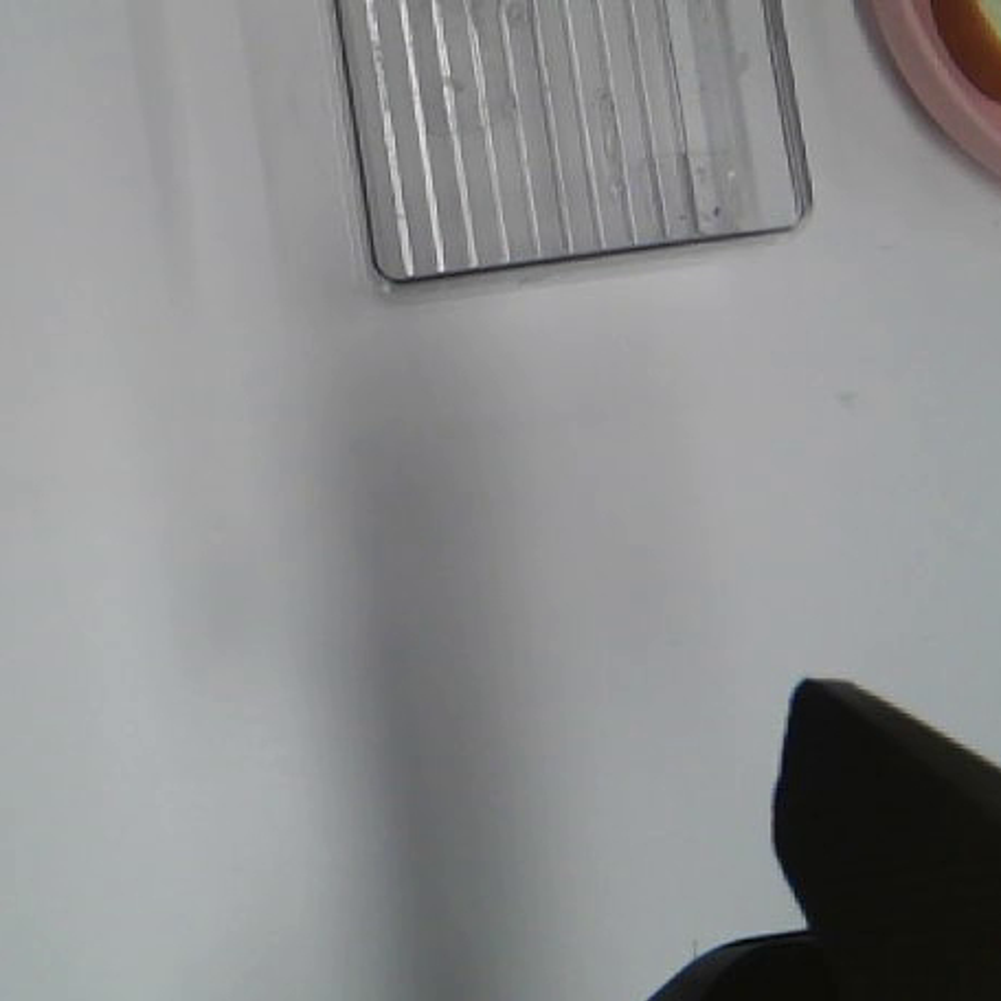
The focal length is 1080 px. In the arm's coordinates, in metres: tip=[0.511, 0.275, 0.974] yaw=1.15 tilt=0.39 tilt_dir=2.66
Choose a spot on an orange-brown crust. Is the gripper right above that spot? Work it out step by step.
Orange-brown crust: pixel (999, 75)
Going straight down, the gripper lands at: (310, 589)
Offset right in the image ≈ 0.221 m
Offset up in the image ≈ 0.174 m
Image right, in the arm's axes = (cos(yaw), sin(yaw)) = (cos(1.15), sin(1.15)) = (0.408, 0.913)
Image up, in the arm's axes = (-sin(yaw), cos(yaw)) = (-0.913, 0.408)
Move = offset right · image right + offset up · image up = 0.221 · (0.408, 0.913) + 0.174 · (-0.913, 0.408) = (-0.069, 0.273) m
Target = tip + move = (0.511, 0.275) + (-0.069, 0.273) = (0.442, 0.548) m
Length of the move = √((-0.069)² + 0.273²) = 0.282 m
Lined up (within 0.02 m)? 0.282 ≥ 0.02, so no
